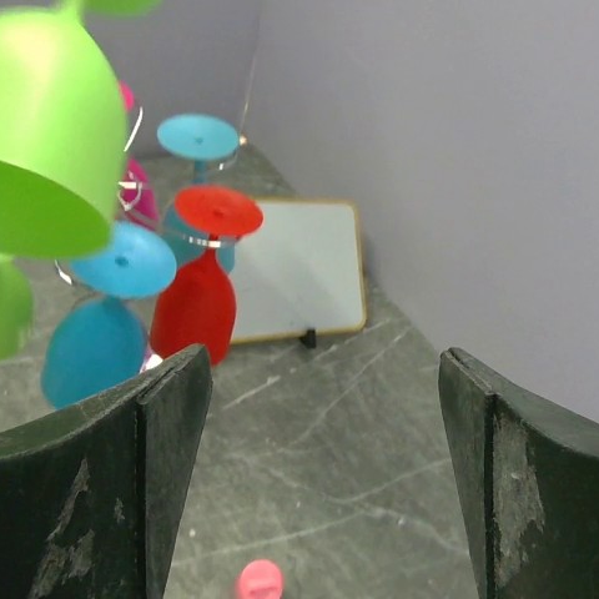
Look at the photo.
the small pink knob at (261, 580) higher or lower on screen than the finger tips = lower
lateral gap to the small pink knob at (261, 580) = left by 71 millimetres
